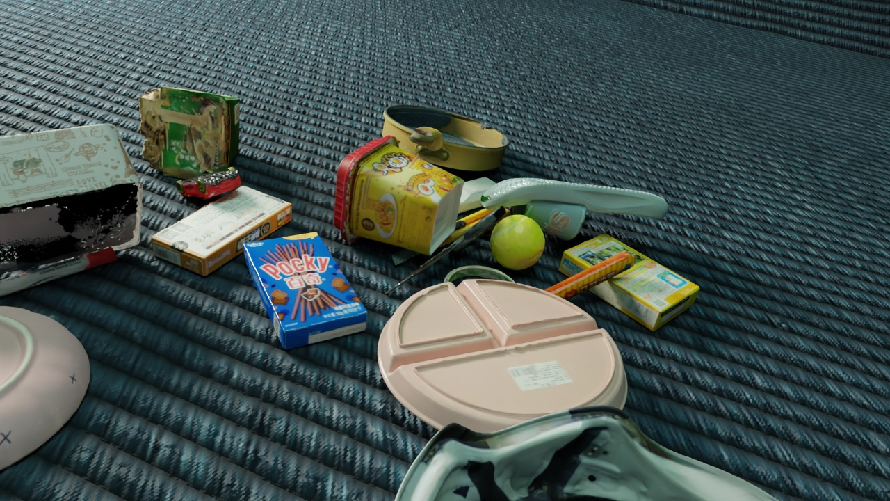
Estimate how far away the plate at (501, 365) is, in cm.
58.3
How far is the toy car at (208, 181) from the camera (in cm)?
79.0
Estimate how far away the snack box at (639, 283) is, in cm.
75.8
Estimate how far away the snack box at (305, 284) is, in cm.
66.8
